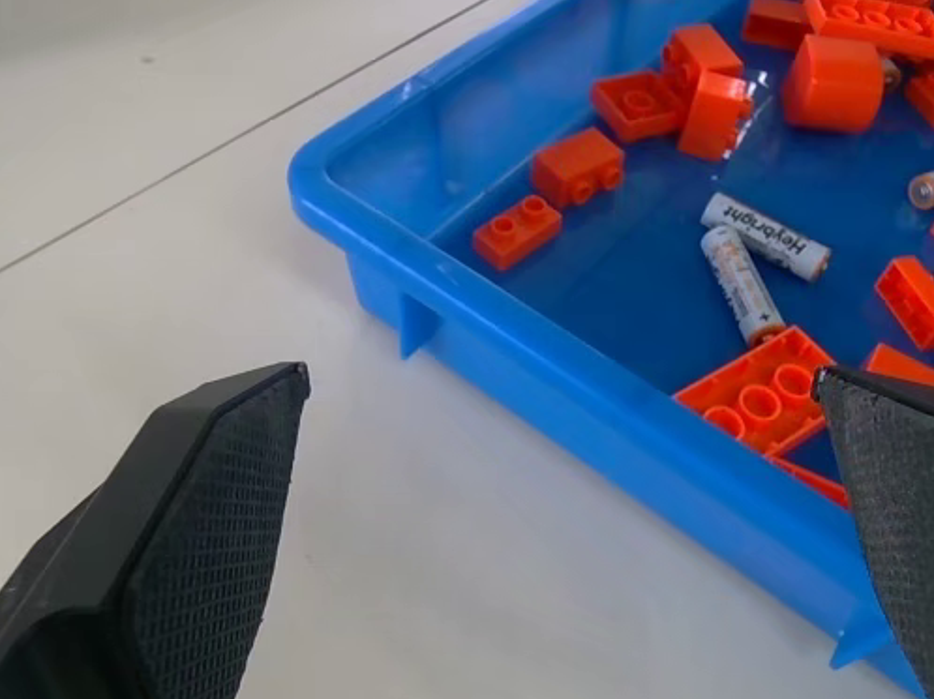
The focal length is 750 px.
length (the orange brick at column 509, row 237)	0.030 meters.
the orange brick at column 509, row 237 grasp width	0.016 meters.
